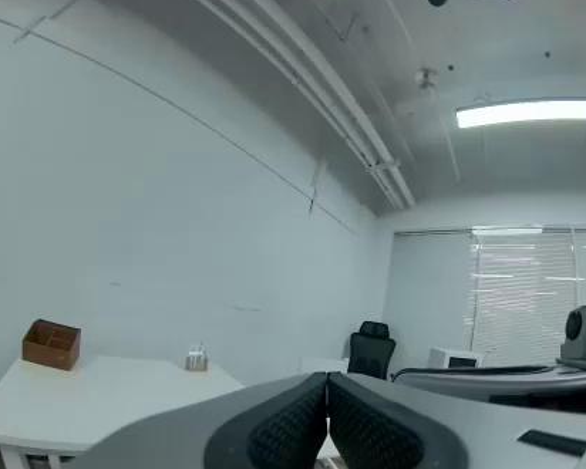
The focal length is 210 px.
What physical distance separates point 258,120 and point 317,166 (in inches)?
30.13

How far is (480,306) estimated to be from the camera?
66.67 inches

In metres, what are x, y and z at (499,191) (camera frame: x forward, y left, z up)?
(1.941, -2.490, 0.640)

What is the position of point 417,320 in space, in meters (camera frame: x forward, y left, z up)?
(2.091, -1.434, -0.979)

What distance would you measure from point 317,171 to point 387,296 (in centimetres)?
172.7

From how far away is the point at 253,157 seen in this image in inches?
64.20

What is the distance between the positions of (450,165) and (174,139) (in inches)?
124.07

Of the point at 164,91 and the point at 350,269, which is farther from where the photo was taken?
the point at 350,269

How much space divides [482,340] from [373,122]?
2.898 metres

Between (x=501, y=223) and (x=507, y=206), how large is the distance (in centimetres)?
25.2

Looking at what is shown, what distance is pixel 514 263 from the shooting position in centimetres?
159.5

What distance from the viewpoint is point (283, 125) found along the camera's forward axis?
188.7 centimetres

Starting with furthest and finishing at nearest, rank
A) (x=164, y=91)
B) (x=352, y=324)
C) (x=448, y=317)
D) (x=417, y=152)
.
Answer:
(x=417, y=152) → (x=352, y=324) → (x=448, y=317) → (x=164, y=91)

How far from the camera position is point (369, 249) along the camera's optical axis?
2768 mm

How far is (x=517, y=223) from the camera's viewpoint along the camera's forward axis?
1686mm

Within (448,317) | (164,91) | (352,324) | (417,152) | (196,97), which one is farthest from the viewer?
(417,152)

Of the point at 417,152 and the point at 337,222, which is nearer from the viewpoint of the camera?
the point at 337,222

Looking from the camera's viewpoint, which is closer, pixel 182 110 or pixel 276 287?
pixel 182 110

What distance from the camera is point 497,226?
1.832 m

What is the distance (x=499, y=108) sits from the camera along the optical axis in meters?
1.139

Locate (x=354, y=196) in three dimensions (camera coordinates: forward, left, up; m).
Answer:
(2.636, -0.766, 0.489)

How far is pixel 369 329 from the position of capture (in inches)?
86.70

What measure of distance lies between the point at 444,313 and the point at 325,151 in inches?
88.64
